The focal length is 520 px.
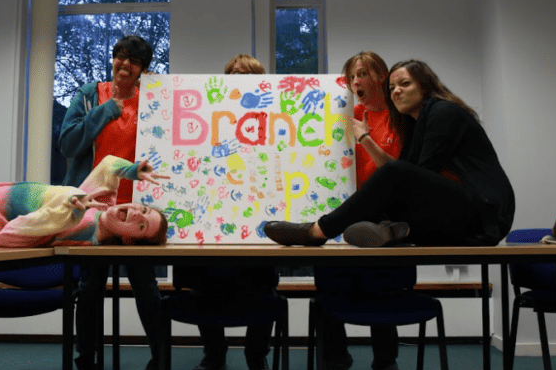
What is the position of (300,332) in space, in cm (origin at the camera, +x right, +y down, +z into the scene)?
(16, 105, 372)

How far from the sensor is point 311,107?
7.88 feet

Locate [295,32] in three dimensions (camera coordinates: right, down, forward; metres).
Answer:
(0.14, -1.24, 4.26)

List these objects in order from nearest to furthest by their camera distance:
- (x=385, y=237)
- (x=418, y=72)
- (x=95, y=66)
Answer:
(x=385, y=237)
(x=418, y=72)
(x=95, y=66)

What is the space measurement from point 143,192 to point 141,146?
0.21 m

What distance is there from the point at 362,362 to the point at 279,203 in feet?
4.67

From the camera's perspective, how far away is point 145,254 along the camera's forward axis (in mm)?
1743

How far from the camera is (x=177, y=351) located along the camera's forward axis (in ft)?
11.5

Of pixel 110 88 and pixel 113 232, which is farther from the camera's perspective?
pixel 110 88

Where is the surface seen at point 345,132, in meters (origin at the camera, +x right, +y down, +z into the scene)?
(0.31, -0.24, 2.39)

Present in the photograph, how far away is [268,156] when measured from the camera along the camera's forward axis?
7.68 ft

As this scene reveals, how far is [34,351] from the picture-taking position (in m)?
3.47

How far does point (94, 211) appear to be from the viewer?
200 centimetres

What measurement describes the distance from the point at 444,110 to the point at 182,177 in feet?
3.70

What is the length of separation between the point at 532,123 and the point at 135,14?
10.4 feet

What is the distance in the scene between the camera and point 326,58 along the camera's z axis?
4.10m

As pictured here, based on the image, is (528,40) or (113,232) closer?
(113,232)

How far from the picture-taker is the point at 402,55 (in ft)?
13.0

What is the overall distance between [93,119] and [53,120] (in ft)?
6.80

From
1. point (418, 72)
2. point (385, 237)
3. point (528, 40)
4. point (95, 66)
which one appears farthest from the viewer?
point (95, 66)

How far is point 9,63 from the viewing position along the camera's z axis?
405cm

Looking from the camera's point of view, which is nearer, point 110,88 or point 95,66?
point 110,88

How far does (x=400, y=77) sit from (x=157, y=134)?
43.1 inches
